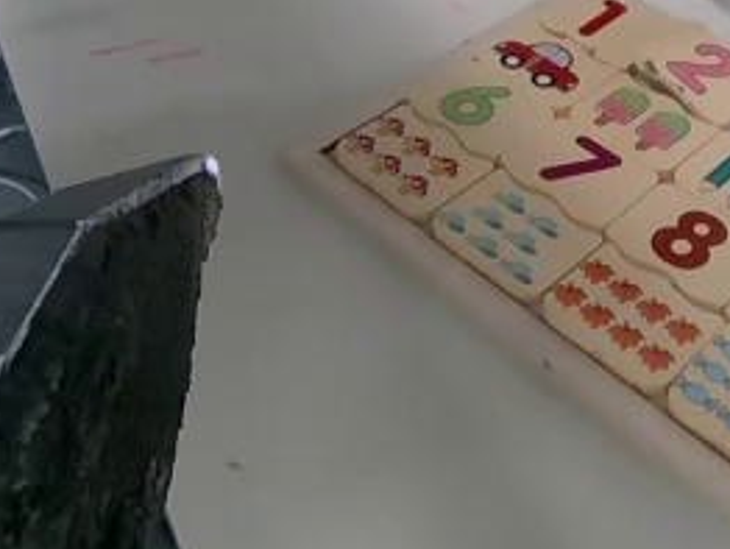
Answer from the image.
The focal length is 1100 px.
1. Q: distance between point <672, 491> and point <196, 491>? Report lengths in cm.
9.6
2. How far is point <26, 23> from me, looking through this camera? Report lengths in cm.
34.5
3. How far away from the viewer does point <672, 491> sit? Report lengths in cm.
22.4
4. Checking: how far is point <391, 40> from my camera right now? Report lengths in cm.
33.1
5. Camera distance of point <514, 71>? Report lengths in cm.
31.1
6. Which has the larger depth value, point <196, 491> or point <174, 110>?
point <174, 110>
7. How much distance separates the camera from point <527, 143>? Report lengths in cm.
29.1
